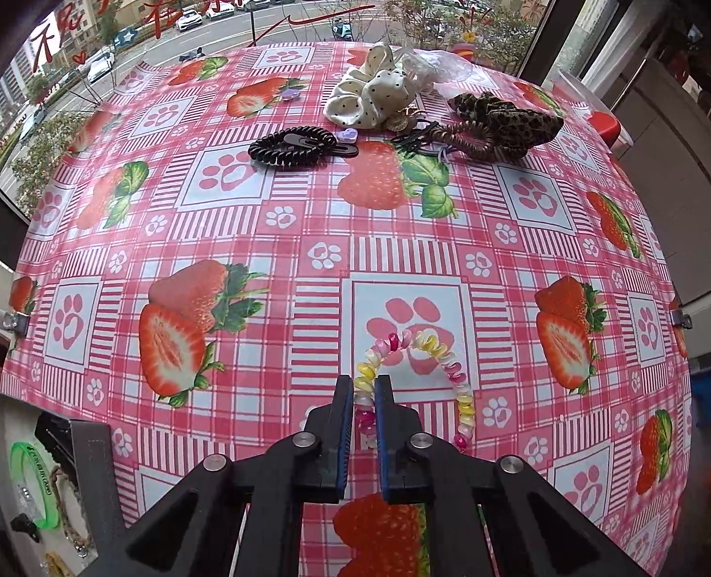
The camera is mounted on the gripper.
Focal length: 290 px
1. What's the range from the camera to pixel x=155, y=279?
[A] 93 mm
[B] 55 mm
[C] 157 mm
[C] 157 mm
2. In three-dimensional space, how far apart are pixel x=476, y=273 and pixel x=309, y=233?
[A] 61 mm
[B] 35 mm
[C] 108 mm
[C] 108 mm
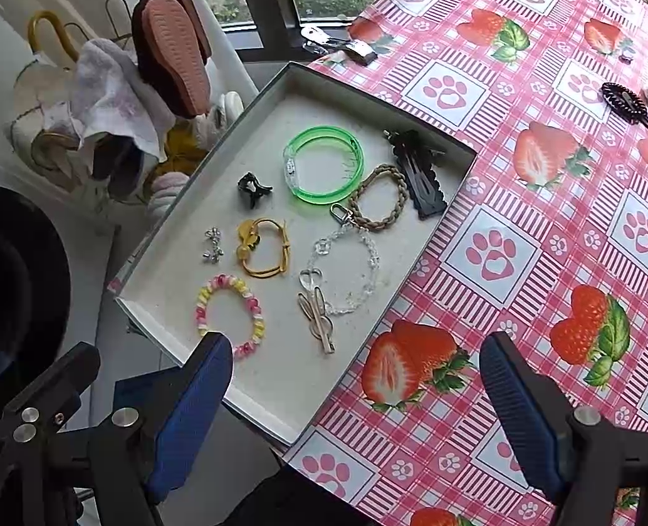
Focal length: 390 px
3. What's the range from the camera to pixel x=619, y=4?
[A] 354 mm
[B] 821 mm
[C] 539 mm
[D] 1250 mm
[A] 354 mm
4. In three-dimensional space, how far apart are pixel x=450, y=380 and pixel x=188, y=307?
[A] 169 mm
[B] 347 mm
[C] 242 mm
[C] 242 mm
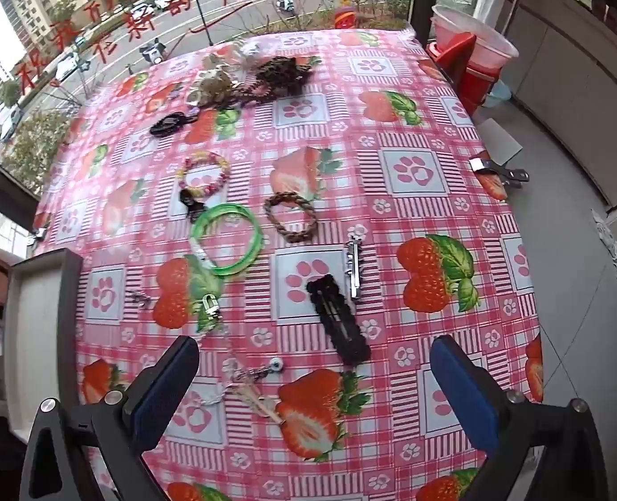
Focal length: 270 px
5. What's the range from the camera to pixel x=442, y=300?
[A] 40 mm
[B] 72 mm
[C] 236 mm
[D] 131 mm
[C] 236 mm
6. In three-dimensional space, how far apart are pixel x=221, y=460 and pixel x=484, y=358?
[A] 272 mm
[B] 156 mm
[A] 272 mm
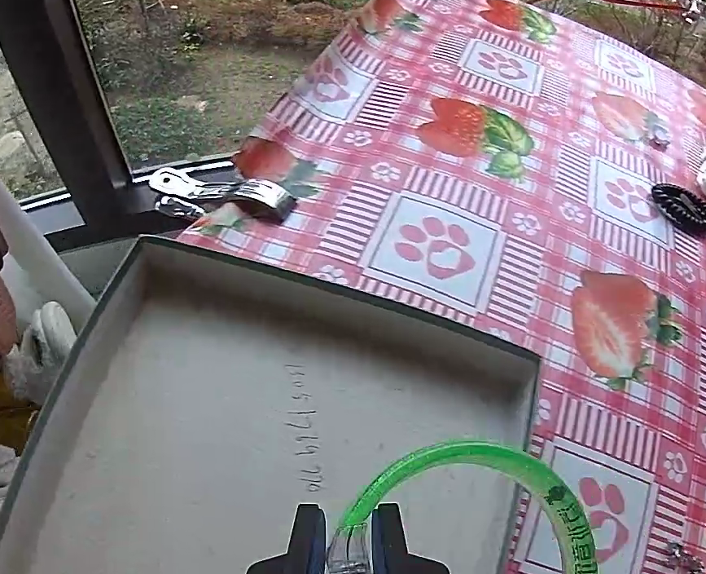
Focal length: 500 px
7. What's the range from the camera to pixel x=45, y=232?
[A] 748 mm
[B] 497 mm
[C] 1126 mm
[A] 748 mm
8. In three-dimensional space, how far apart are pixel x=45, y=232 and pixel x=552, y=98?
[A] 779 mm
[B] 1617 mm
[A] 779 mm
